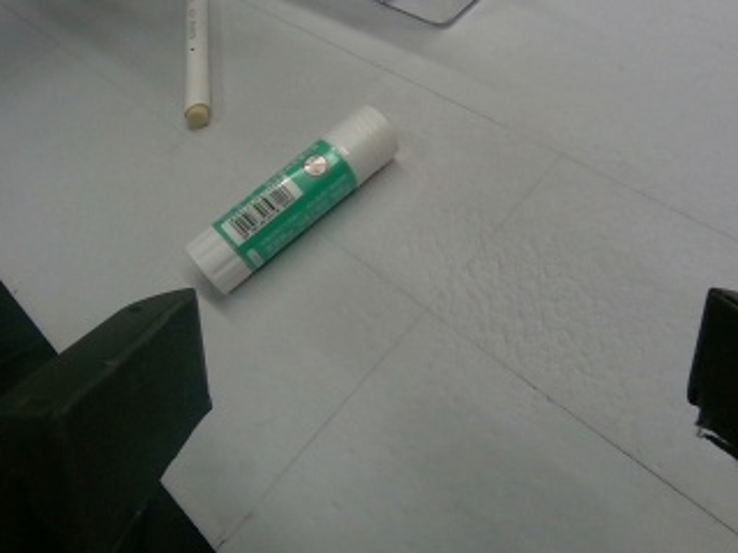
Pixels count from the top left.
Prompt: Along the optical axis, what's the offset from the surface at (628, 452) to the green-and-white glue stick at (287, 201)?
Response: 4.4 centimeters.

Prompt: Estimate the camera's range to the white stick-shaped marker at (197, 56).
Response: 27.9 centimeters.

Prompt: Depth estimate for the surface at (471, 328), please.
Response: 18.6 centimeters.

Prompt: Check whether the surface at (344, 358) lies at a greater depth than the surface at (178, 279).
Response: No.

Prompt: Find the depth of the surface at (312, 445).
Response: 17.9 centimeters.

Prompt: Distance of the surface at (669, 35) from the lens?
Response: 23.4 centimeters.

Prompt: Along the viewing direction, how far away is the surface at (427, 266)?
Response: 20.2 centimeters.

